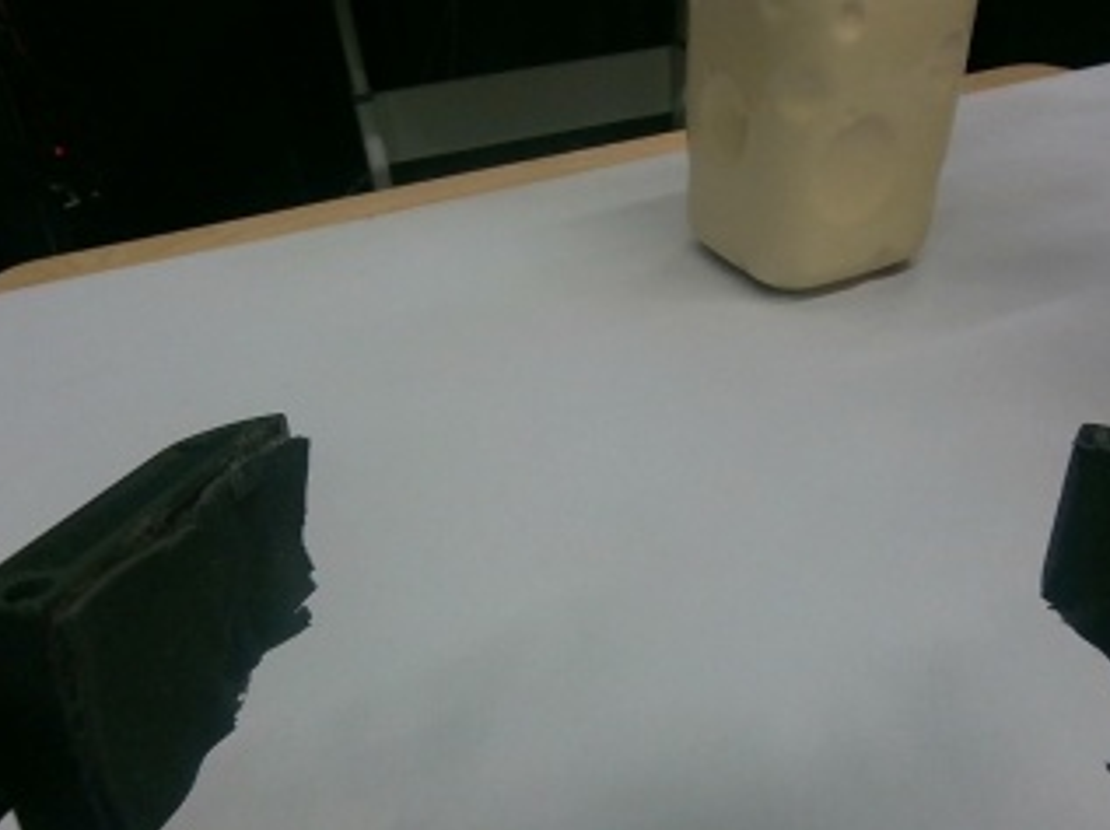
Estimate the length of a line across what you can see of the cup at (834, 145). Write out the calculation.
Real size ≈ 9.7 cm
Edge pixels: (691, 145), (947, 145)
Size in pixels = 947 - 691 = 256 px
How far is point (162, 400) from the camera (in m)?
0.27
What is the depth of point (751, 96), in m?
0.27
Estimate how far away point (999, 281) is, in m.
0.31
